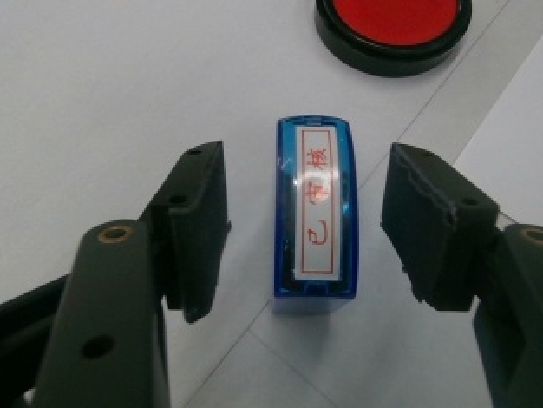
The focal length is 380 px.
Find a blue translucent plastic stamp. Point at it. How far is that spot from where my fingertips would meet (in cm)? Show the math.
Where the fingertips would meet: pixel (297, 192), depth: about 10.8 cm
Blue translucent plastic stamp: pixel (314, 268), depth: about 8.7 cm
Forward = object depth - fingertip depth = 8.7 - 10.8 = -2.1 cm
Right of the fingertips: about 0.3 cm
Down from the fingertips: about 1.8 cm
Total distance = sqrt(forward^2 + right^2 + down^2) = sqrt((-2.1)^2 + 0.3^2 + 1.8^2) = 2.8 cm
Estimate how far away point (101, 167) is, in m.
0.151
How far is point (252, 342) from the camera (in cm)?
13.1
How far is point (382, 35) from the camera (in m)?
0.158
